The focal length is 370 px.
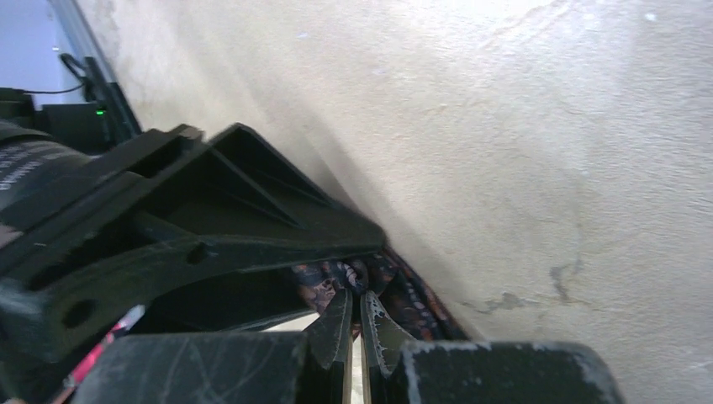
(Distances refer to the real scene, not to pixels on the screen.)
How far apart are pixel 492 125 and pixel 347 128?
71mm

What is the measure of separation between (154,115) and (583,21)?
379 millimetres

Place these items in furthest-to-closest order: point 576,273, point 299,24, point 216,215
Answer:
point 299,24
point 216,215
point 576,273

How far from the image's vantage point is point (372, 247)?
0.515 ft

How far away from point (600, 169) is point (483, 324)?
71mm

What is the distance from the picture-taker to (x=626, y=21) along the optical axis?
9.1 cm

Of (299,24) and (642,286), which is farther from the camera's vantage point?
(299,24)

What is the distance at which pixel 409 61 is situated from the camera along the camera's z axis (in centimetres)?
13.9

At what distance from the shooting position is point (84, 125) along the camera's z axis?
0.416 meters

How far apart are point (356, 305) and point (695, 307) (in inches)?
3.71

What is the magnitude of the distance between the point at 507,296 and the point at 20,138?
186mm

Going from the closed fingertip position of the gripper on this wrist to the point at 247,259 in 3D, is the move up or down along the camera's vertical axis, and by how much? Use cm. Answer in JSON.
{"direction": "up", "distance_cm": 1.8}

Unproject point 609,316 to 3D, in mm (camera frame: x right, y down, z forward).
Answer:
(74, 33, 109)

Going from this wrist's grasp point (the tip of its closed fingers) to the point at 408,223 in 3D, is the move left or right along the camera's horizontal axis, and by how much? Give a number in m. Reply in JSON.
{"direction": "right", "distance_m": 0.022}

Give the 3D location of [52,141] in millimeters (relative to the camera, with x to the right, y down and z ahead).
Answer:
(-121, -25, 141)

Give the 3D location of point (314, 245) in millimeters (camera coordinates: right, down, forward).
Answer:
(-19, 15, 142)

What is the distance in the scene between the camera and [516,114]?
0.115 metres

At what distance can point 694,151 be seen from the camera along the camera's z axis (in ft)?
0.286

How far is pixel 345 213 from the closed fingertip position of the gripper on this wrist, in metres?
0.037

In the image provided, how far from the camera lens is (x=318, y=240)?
0.477 feet

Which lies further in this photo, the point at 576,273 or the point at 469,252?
the point at 469,252

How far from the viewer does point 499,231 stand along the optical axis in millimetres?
128

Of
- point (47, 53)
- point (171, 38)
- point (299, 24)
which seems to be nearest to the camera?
point (299, 24)

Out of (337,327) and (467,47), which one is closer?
(337,327)

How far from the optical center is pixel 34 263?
85 mm

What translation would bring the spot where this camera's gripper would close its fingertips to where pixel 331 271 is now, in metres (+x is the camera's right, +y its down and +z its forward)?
(-0.012, -0.007, 0.019)
